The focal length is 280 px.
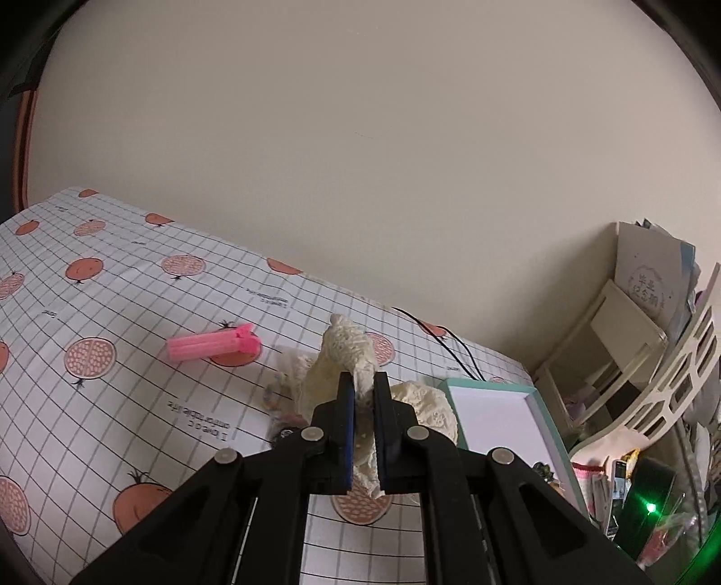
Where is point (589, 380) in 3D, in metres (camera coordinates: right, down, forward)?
(0.705, 0.217, 0.606)

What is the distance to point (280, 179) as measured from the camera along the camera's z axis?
0.426 m

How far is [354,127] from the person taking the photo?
37.1cm

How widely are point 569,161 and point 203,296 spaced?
651 mm

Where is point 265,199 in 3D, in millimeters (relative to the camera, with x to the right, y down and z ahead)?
(-167, -196, 445)

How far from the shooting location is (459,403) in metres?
0.364

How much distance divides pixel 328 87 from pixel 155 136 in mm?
372

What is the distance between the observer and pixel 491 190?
1.324ft

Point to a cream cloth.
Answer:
(347, 356)

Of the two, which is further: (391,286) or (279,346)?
(391,286)

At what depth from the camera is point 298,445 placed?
70 mm

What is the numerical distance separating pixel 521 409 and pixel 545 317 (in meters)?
0.242

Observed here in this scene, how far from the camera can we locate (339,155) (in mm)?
399

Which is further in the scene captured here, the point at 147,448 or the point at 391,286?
the point at 391,286

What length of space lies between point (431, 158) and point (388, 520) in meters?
0.488

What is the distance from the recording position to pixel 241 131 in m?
0.378

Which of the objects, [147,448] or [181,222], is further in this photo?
[181,222]

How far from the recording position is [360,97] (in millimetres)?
342
